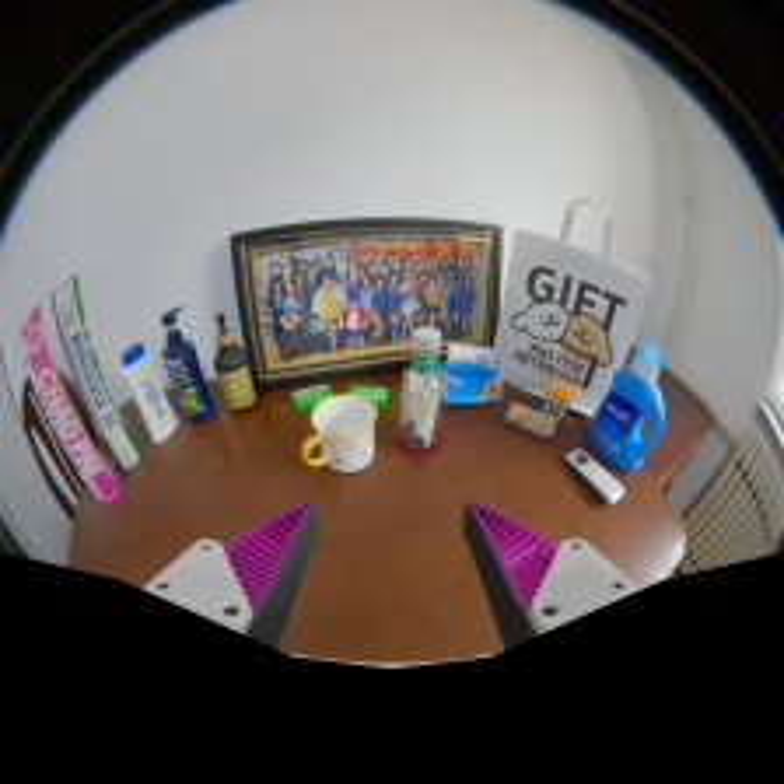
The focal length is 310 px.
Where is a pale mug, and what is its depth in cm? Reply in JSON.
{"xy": [344, 435], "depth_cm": 41.0}
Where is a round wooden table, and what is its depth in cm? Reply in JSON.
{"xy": [386, 561], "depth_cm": 34.7}
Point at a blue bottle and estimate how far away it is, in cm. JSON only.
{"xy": [631, 411], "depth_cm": 42.2}
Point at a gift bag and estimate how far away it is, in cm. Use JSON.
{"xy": [572, 323], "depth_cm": 52.7}
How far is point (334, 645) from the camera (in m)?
0.248
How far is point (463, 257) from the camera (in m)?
0.654
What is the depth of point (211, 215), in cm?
46.9
